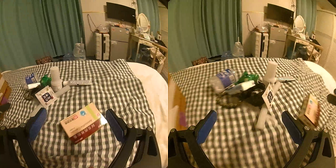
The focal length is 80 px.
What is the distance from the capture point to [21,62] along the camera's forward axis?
932 millimetres

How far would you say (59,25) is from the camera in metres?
1.488

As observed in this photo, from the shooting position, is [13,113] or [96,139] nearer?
[96,139]

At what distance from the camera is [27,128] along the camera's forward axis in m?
0.056

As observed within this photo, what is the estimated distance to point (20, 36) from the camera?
785mm

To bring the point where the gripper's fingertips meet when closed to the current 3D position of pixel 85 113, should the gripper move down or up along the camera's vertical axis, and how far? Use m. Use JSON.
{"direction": "down", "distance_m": 0.035}

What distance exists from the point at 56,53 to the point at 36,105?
203.6cm

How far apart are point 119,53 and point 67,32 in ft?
4.342

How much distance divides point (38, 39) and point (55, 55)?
0.712 m

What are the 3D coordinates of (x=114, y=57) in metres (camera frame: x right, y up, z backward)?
(0.668, 0.560, -1.549)

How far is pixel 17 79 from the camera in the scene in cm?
39.5

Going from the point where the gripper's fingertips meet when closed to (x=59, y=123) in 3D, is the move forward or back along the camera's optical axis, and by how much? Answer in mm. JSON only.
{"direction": "forward", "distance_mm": 78}

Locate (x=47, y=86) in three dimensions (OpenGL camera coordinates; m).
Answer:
(-0.126, -0.009, -0.255)

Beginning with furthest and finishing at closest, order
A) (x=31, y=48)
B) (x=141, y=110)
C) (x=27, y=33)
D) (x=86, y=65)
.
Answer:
(x=31, y=48)
(x=27, y=33)
(x=86, y=65)
(x=141, y=110)

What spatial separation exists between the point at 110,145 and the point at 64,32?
6.993 ft

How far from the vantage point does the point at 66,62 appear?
0.432m

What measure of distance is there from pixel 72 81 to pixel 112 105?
0.177 m

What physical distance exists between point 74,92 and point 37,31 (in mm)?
1734

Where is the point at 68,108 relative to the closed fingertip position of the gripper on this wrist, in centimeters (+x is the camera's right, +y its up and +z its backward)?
(-3.7, -3.7, -11.3)

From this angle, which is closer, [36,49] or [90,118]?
[90,118]

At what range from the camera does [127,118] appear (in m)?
0.203

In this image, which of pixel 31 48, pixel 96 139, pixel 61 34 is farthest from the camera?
pixel 61 34

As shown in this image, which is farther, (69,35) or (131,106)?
(69,35)

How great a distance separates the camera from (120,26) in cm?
116.2

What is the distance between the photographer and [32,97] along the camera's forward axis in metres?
0.286

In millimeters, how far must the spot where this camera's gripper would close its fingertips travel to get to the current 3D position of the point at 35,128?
75

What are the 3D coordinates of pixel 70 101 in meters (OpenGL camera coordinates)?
(-0.046, -0.057, -0.260)
